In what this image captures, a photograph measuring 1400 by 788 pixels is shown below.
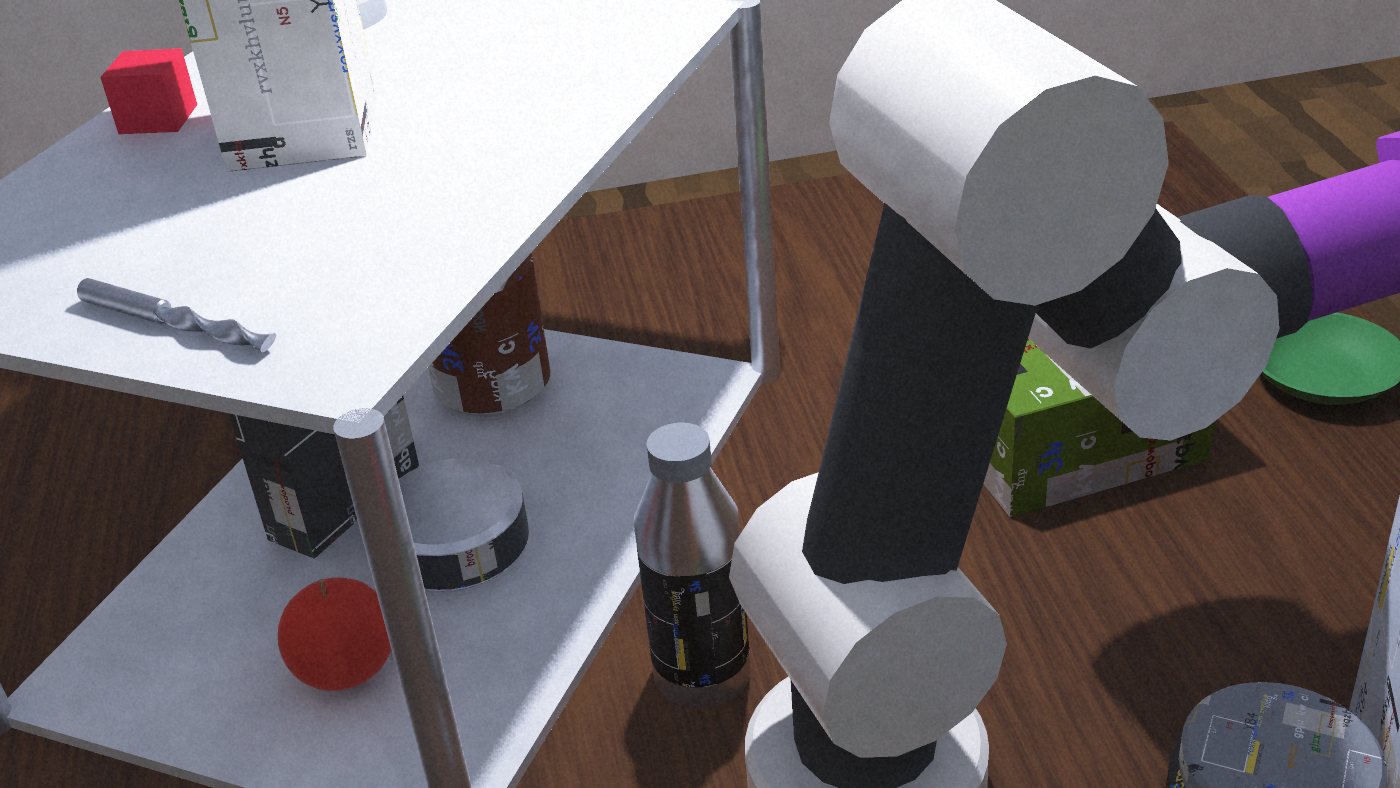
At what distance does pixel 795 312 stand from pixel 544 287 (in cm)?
19.1

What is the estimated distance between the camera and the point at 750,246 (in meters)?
0.99

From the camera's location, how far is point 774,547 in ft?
2.27

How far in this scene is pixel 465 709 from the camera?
819 mm

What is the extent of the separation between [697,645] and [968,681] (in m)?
0.16

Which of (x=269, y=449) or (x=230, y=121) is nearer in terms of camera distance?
(x=230, y=121)

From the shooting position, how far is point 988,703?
0.81m

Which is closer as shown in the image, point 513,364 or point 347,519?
point 347,519

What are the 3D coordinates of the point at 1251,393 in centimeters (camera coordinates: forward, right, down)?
(100.0, 34.8, 0.0)

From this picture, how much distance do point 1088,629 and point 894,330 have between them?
31.1cm

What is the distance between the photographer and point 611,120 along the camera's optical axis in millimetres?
791

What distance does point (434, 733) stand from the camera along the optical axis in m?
0.68

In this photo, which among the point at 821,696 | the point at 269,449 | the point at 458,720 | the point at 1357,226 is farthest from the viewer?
the point at 269,449

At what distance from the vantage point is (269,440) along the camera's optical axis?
34.61 inches

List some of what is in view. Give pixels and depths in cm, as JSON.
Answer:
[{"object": "bottle", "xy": [690, 572], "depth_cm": 76.4}]

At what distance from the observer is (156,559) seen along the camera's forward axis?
936 mm

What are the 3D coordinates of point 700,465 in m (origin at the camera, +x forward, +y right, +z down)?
(0.744, 0.000, 0.034)

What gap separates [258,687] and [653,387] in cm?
32.6
